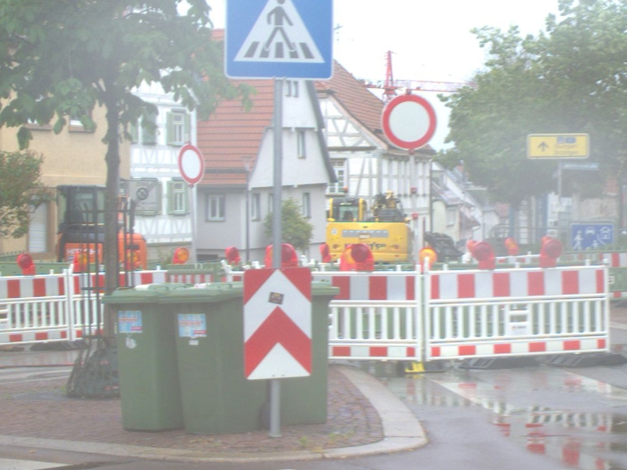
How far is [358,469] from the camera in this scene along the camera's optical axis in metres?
12.7

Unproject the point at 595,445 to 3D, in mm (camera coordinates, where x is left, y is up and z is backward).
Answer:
(-3007, -2232, -20361)

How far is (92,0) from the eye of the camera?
1632 centimetres

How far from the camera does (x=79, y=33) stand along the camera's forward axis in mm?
16687

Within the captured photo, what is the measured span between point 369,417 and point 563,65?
29067 mm

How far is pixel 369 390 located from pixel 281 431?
722 cm

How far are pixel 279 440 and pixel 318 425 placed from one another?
1.48 ft

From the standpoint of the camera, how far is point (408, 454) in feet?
42.2

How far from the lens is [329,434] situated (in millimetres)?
20079

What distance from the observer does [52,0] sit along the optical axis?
646 inches

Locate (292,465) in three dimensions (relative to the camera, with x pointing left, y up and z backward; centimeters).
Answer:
(22, -241, -2011)

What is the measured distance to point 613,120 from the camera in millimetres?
41429

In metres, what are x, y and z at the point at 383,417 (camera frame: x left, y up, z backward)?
(-0.47, -1.23, -12.95)

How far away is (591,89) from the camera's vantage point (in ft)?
136

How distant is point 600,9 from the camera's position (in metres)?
40.2
